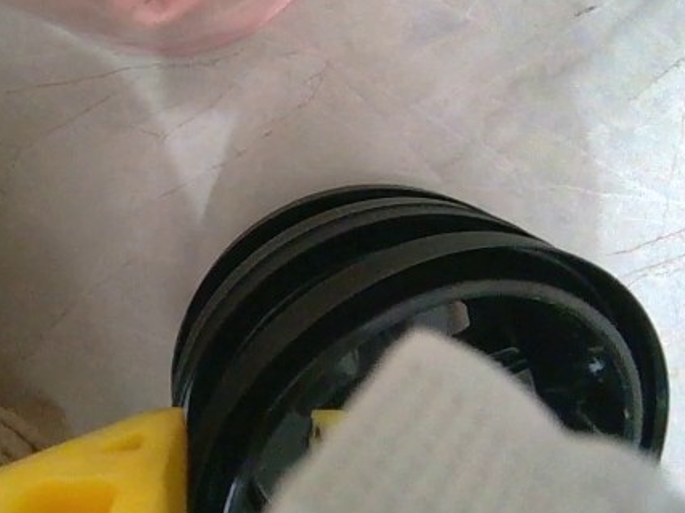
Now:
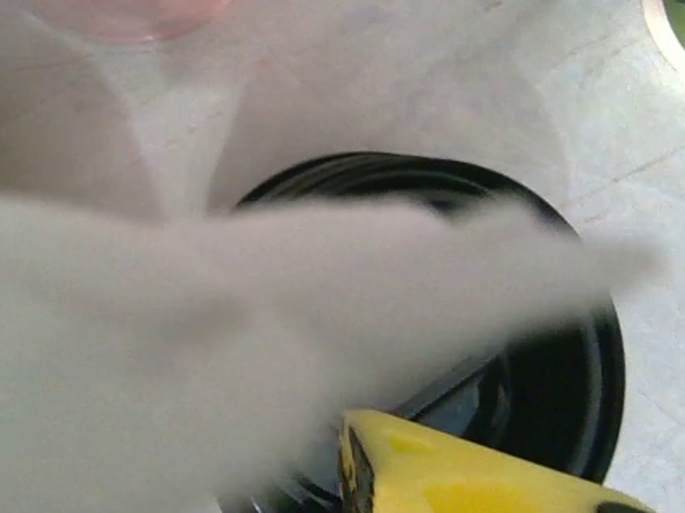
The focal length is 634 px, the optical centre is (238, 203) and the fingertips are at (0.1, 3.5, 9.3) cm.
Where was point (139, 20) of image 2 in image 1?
[185, 35]
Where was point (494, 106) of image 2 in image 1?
[583, 126]
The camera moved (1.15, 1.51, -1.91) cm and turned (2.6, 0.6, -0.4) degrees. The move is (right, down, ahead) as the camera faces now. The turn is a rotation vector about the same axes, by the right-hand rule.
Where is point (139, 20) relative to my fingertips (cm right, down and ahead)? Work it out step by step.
Same point in image 1: (185, 35)
Lens distortion: small
With the camera's turn undone = (185, 35) rotated by (-2.6, -0.6, 0.4) degrees = (180, 65)
Shift in y = 65 - 20 = 45 px
Pixels from centre = 65 - 203 = -138 px
Depth = (focal length * move down - pixels from centre * move ahead) / shift = (634 * 1.51 - (-138) * (-1.91)) / 45 = (957.34 - 263.58) / 45 = 693.76 / 45 = 15.4 cm
Right of the camera = (x - centre x) * depth / focal length = (139 - 238) * 15.4 / 634 = -2.4 cm
Down from the camera = (y - centre y) * depth / focal length = (20 - 203) * 15.4 / 634 = -4.4 cm
Offset = (right, down, depth) - fingertips = (-2.4, -4.4, 15.4) - (0.1, 3.5, 9.3) = (-2.5, -7.9, 6.1) cm
Between the fingers? no
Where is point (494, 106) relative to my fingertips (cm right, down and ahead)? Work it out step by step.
Same point in image 1: (583, 126)
Lens distortion: small
With the camera's turn undone = (583, 126) rotated by (-2.6, -0.6, 0.4) degrees = (573, 158)
Shift in x = 573 - 494 = 79 px
Pixels from centre = 573 - 238 = 335 px
Depth = (focal length * move right - pixels from centre * move ahead) / shift = (634 * 1.15 - 335 * (-1.91)) / 79 = (729.1 - (-639.85)) / 79 = 1368.95 / 79 = 17.3 cm
Right of the camera = (x - centre x) * depth / focal length = (494 - 238) * 17.3 / 634 = 7.0 cm
Down from the camera = (y - centre y) * depth / focal length = (106 - 203) * 17.3 / 634 = -2.6 cm
Offset = (right, down, depth) - fingertips = (7.0, -2.6, 17.3) - (0.1, 3.5, 9.3) = (6.9, -6.1, 8.0) cm
Between the fingers? no
